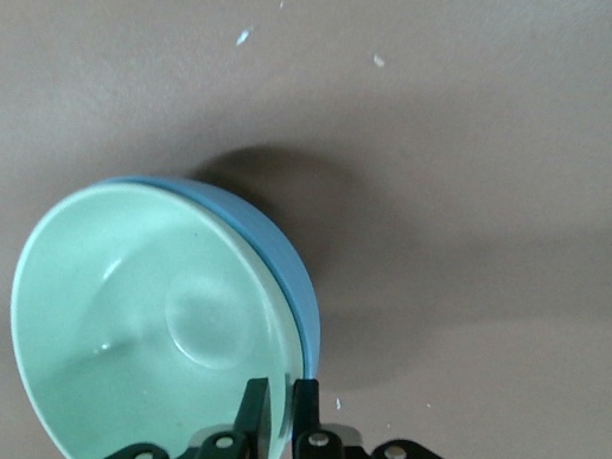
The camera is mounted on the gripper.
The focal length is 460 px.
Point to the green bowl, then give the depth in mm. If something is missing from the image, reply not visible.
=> (142, 320), 214 millimeters
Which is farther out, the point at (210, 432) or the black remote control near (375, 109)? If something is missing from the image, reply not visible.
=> not visible
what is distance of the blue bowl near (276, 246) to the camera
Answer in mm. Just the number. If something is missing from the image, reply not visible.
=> 173
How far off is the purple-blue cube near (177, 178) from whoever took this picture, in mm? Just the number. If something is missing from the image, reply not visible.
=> not visible
